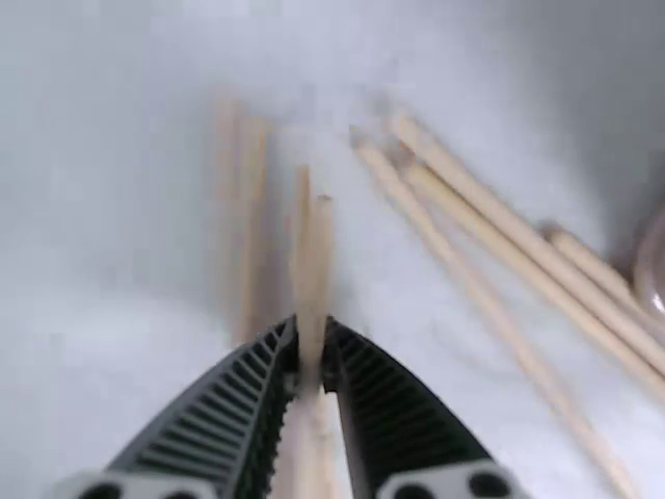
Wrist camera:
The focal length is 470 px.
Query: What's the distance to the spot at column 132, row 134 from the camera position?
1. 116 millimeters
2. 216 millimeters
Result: 1
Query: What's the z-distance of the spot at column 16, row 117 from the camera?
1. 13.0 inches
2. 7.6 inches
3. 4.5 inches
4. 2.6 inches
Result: 3
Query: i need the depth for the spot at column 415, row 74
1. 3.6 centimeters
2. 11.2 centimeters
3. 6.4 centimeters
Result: 2
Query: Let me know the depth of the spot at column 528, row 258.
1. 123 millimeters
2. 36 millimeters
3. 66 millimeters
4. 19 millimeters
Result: 1
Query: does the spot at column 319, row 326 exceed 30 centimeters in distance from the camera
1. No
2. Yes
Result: 1
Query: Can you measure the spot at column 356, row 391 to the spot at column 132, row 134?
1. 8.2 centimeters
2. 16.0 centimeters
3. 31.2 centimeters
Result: 1
